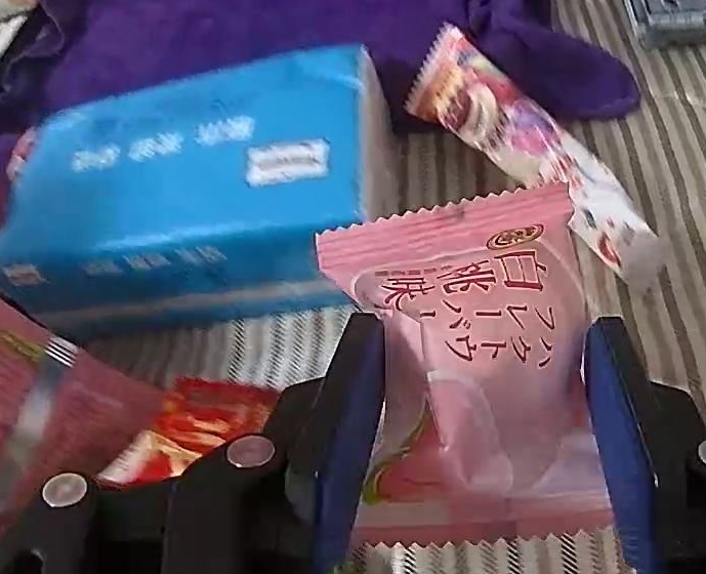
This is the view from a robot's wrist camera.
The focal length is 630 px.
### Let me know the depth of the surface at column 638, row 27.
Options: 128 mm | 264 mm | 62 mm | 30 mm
264 mm

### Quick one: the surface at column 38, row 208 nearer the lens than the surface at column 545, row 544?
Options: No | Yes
No

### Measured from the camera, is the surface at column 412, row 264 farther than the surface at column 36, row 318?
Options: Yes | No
No

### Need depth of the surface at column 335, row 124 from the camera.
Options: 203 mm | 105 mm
203 mm

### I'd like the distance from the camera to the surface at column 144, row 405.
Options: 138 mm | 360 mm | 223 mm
223 mm

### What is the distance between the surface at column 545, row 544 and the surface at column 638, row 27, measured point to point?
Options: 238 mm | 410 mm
238 mm

